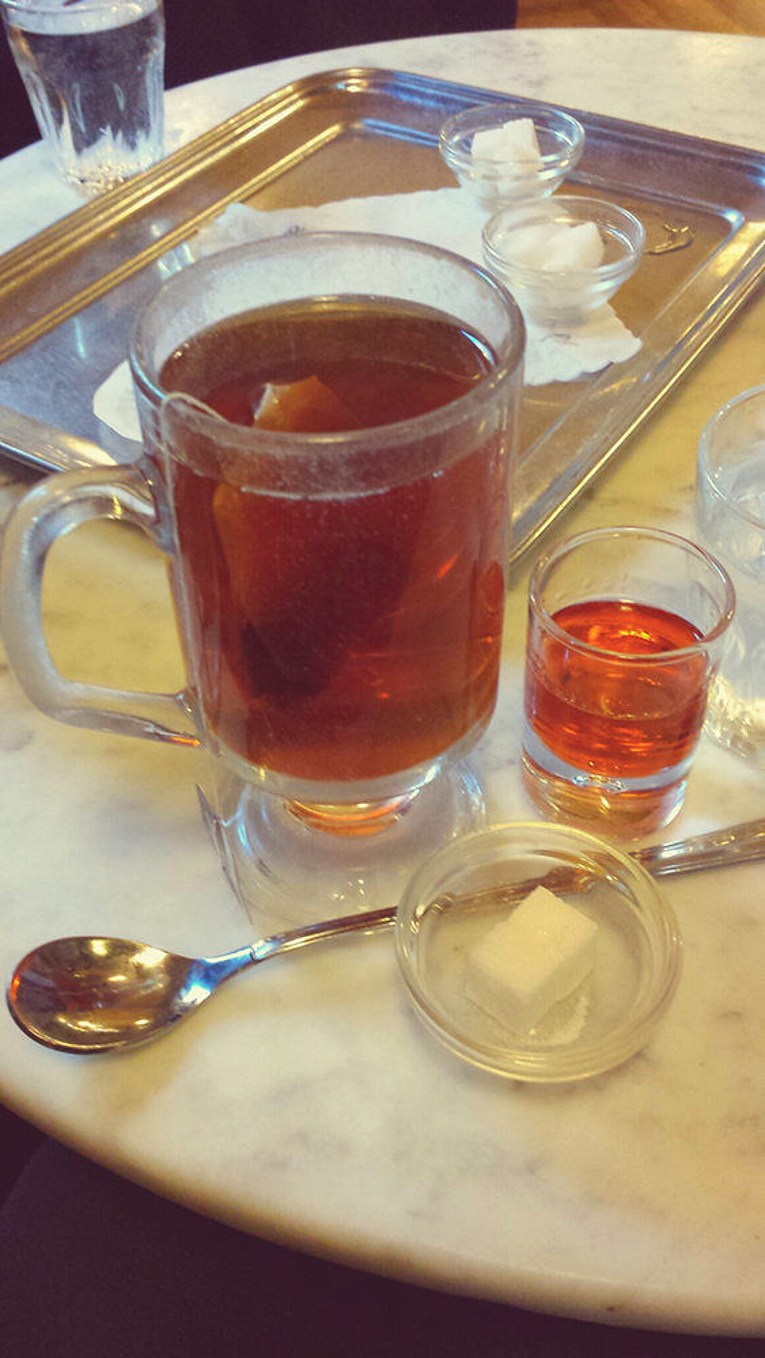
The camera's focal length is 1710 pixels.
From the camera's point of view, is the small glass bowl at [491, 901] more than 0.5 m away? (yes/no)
no
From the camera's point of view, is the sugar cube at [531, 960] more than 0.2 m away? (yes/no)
yes
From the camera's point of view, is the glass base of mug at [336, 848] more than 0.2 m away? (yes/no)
yes
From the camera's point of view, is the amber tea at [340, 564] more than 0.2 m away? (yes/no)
yes
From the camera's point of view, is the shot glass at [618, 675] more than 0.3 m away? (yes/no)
yes
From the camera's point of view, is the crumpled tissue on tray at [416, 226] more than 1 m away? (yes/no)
no
